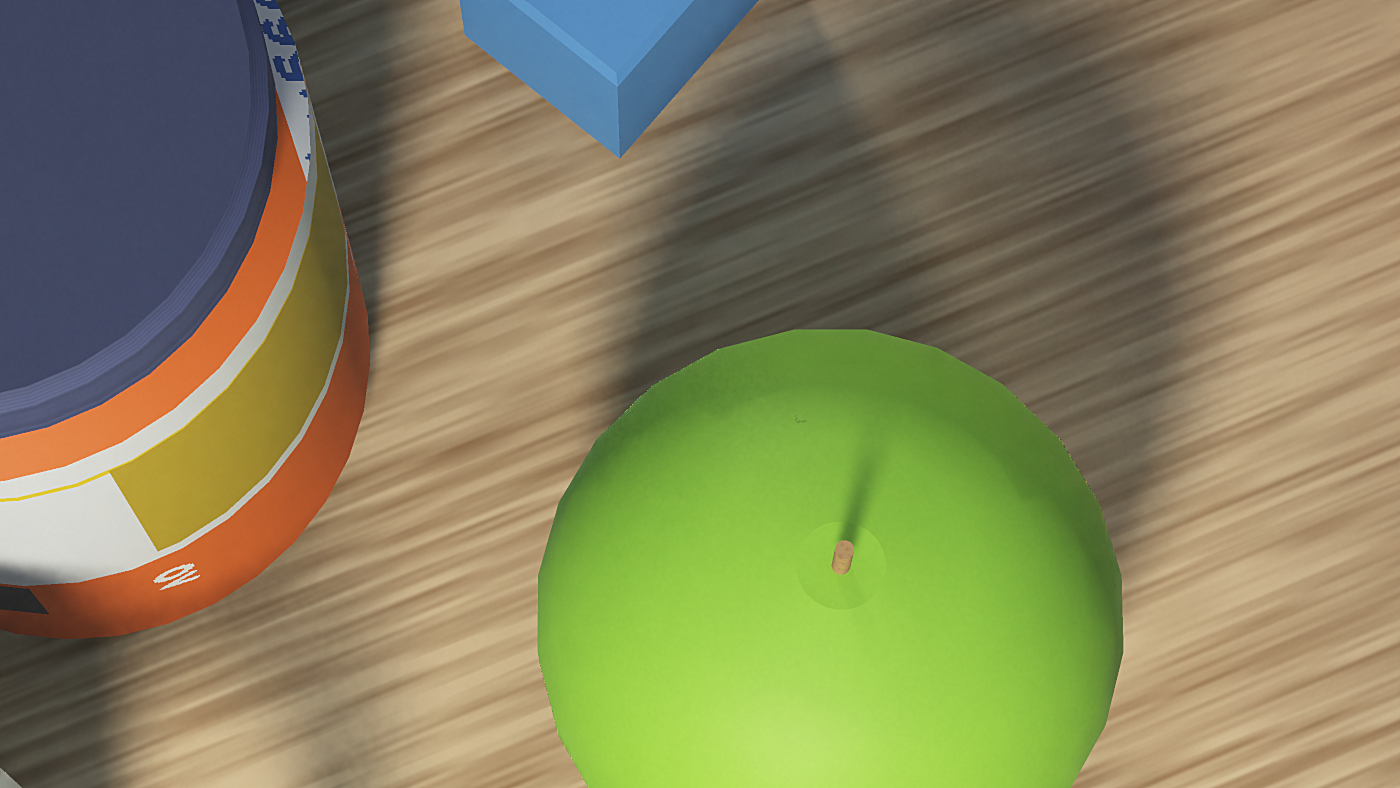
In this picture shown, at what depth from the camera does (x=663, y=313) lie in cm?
60.4

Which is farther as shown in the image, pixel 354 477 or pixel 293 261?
pixel 354 477

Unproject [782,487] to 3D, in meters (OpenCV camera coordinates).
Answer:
(0.011, 0.013, 0.520)

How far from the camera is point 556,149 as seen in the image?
0.610m

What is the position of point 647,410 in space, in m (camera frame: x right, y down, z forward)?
(-0.007, 0.002, 0.541)

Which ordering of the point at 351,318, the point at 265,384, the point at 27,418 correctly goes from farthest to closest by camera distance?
1. the point at 351,318
2. the point at 265,384
3. the point at 27,418

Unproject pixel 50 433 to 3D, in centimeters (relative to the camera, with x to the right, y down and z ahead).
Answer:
(-8.0, 0.5, 48.1)

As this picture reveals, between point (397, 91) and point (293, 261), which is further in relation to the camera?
point (397, 91)

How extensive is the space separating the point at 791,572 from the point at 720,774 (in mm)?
29

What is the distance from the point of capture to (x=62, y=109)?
474 mm

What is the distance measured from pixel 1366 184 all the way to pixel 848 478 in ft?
0.430

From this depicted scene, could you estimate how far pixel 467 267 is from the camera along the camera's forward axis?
1.986 feet

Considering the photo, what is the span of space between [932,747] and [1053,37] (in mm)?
145

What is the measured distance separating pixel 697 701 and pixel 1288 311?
0.137 metres

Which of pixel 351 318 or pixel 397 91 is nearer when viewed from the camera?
pixel 351 318

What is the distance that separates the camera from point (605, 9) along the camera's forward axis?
576 mm

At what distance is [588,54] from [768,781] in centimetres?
11.9

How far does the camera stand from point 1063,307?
1.984 feet

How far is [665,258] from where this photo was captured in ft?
1.988

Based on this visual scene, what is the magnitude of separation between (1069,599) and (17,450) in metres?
0.144

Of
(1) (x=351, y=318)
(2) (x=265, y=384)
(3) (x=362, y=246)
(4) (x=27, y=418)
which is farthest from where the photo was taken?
(3) (x=362, y=246)

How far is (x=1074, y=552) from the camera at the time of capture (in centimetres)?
53.0

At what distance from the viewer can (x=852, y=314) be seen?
604mm
